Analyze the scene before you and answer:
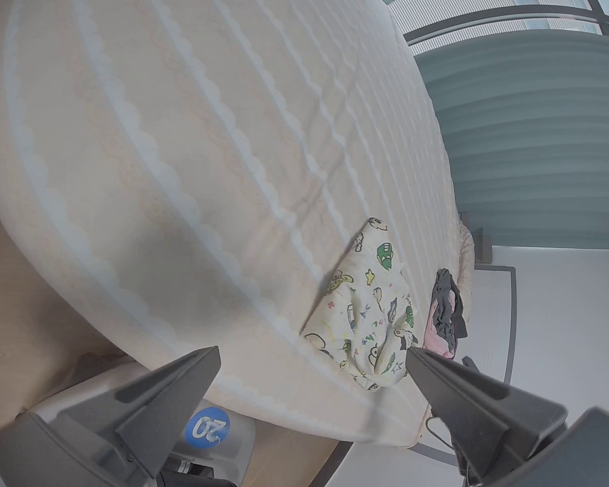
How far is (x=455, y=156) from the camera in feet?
4.038

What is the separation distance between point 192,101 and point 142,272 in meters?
0.144

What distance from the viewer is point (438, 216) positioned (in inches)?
28.48

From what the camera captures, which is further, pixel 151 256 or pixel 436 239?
pixel 436 239

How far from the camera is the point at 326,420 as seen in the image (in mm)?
257

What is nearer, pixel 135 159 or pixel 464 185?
pixel 135 159

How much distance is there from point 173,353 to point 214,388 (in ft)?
0.179

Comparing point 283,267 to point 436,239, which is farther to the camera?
point 436,239

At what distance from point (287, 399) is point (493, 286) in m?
1.788

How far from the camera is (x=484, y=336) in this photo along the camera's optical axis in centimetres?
99.3

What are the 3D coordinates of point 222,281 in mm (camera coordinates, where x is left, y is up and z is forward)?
(68, -31, 161)

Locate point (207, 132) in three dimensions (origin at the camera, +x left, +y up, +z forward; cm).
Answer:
(8.2, 9.5, 15.2)

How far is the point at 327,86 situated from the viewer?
0.263 metres

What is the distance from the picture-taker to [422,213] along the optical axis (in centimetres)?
55.5

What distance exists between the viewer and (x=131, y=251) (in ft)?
0.380

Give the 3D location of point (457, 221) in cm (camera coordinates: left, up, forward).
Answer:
(-99.3, 15.2, 112.8)

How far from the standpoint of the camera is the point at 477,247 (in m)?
1.475

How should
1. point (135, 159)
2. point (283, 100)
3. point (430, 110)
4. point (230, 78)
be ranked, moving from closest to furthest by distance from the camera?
point (135, 159)
point (230, 78)
point (283, 100)
point (430, 110)

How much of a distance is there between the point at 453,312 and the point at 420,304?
1.160 ft

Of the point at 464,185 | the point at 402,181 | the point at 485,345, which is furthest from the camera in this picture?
the point at 464,185

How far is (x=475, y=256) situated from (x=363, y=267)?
6.103ft

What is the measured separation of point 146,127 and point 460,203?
197.8 centimetres

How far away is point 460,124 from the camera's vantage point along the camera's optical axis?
1.065 metres
